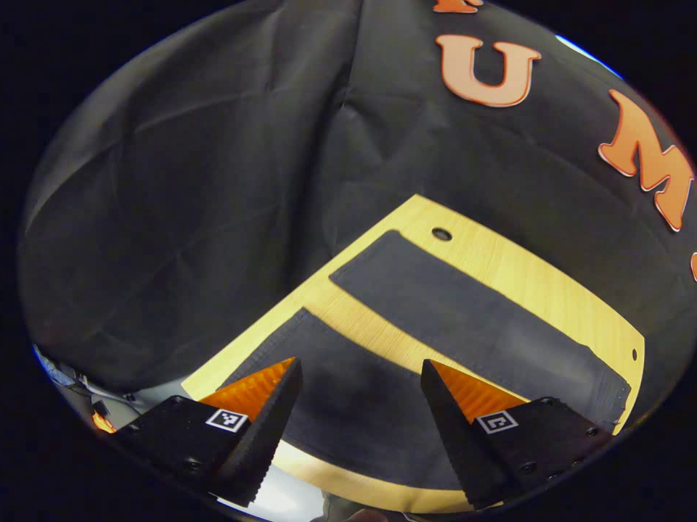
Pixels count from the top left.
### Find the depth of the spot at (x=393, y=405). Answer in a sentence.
The spot at (x=393, y=405) appears at a camera distance of 19.0cm.

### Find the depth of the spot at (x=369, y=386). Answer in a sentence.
The spot at (x=369, y=386) appears at a camera distance of 20.9cm.

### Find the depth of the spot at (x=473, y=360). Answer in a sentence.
The spot at (x=473, y=360) appears at a camera distance of 23.0cm.

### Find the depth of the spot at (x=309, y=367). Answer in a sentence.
The spot at (x=309, y=367) appears at a camera distance of 22.3cm.

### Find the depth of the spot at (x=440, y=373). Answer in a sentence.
The spot at (x=440, y=373) appears at a camera distance of 11.4cm.

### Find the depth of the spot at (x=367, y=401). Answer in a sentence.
The spot at (x=367, y=401) appears at a camera distance of 19.5cm.

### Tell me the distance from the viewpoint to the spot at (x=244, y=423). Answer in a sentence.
The camera depth at the spot at (x=244, y=423) is 6.2cm.

